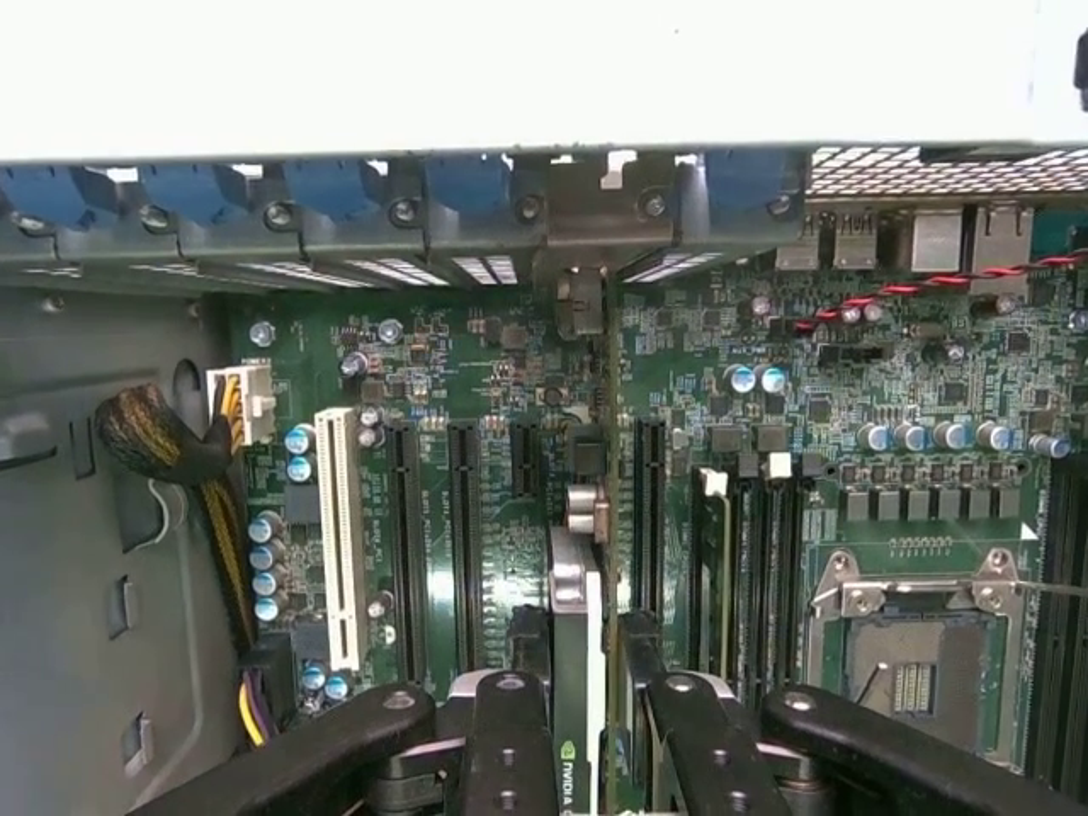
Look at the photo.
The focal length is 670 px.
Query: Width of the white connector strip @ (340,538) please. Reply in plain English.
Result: Around 0.5 inches, I'd say.
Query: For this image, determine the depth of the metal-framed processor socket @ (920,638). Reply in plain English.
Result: 9.2 inches from the camera.
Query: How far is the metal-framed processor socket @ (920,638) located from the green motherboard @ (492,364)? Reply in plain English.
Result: I'd say 7.0 inches.
